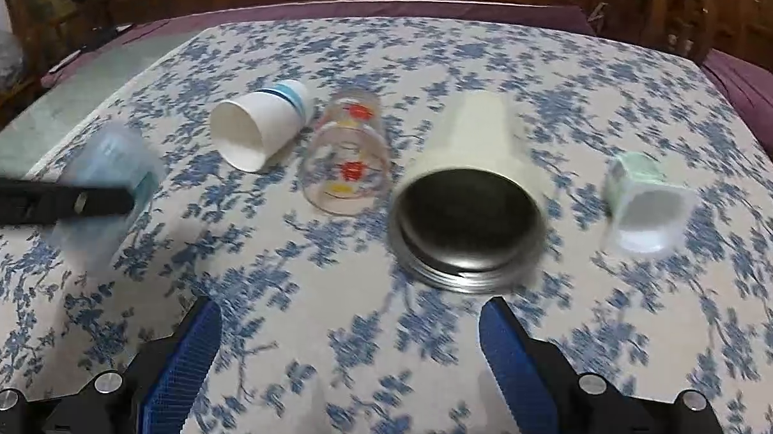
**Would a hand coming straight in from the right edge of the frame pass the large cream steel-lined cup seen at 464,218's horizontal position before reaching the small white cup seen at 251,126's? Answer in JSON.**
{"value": "yes"}

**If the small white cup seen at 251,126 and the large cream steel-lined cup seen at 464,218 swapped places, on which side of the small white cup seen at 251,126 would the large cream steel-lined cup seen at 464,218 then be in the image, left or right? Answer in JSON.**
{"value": "left"}

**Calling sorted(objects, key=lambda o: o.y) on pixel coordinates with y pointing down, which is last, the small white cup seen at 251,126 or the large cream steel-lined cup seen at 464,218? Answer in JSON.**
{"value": "the large cream steel-lined cup"}

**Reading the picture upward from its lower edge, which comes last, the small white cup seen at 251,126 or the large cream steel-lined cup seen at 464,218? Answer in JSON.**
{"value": "the small white cup"}

